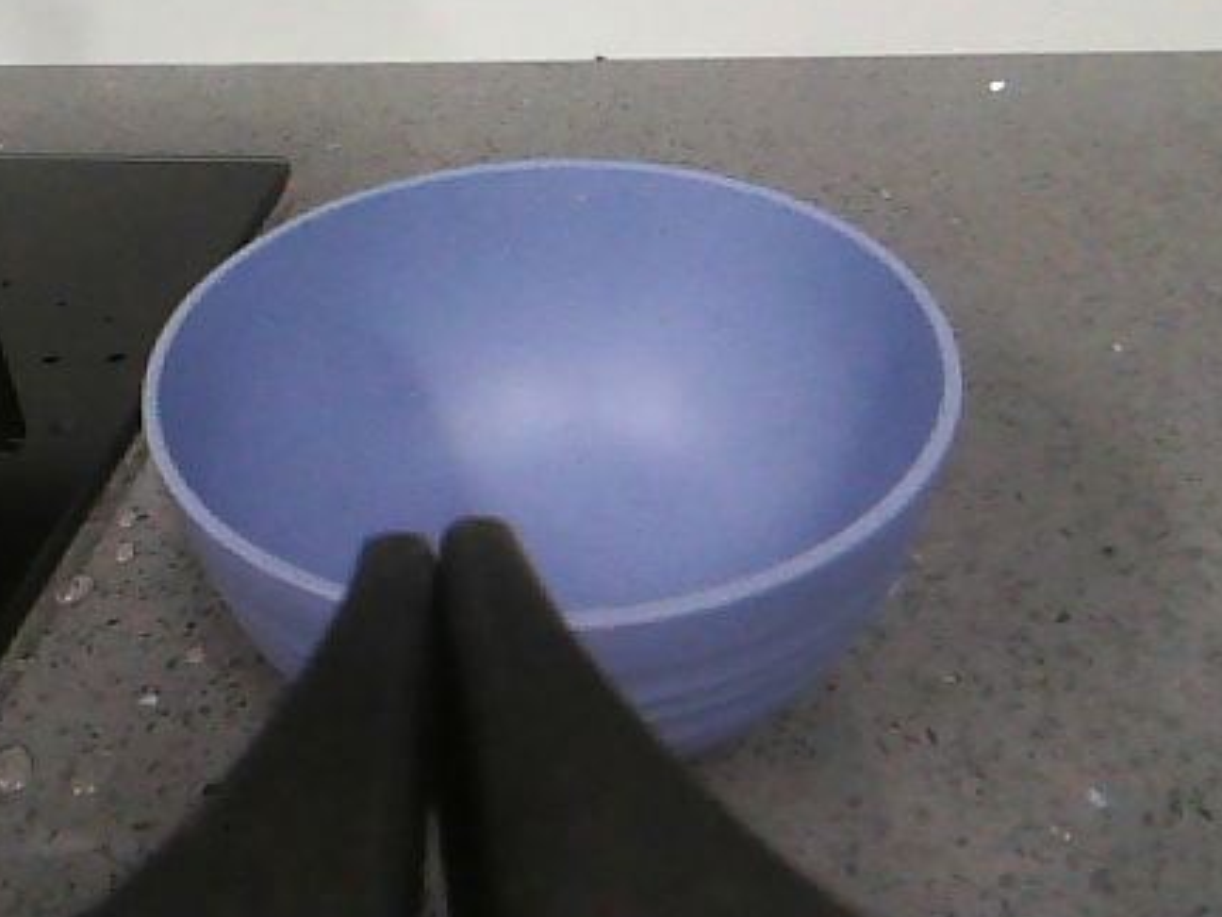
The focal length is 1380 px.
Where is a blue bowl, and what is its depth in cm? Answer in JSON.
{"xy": [668, 369], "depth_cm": 32.0}
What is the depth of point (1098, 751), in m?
0.26
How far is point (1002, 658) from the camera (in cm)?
27.7
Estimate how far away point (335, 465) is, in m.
0.31
